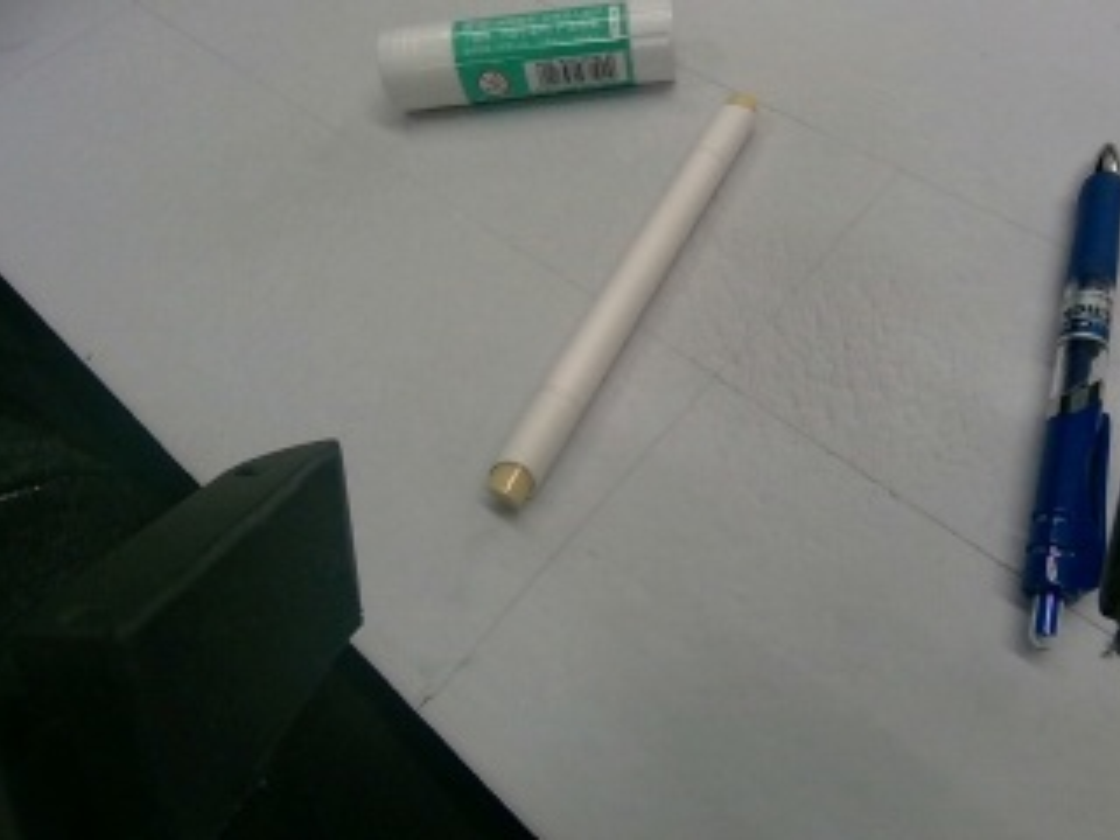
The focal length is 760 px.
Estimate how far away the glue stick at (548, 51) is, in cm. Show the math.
Actual size: about 9.5 cm
Edges: (379, 72), (671, 37)
Size in pixels = sqrt((671 - 379)^2 + (72 - 37)^2) = 294 px
Depth = focal length * actual size / size in pixels = 760 * 9.5 / 294 = 24.6 cm
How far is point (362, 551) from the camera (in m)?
0.191
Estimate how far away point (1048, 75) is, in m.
0.245
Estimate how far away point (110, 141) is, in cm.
27.3
